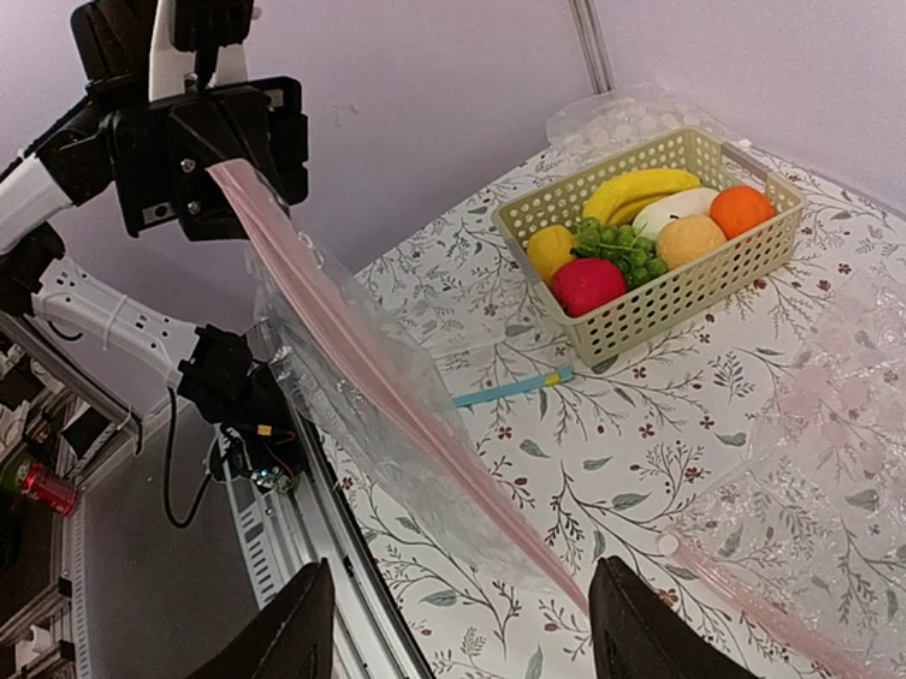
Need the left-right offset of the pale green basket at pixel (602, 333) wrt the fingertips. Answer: Right 0.132 m.
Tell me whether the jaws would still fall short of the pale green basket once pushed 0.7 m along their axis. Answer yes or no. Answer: No.
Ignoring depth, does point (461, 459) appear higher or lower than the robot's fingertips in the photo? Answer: Higher.
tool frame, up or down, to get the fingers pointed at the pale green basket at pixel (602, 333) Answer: Down.
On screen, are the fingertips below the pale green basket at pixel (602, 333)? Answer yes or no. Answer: Yes.
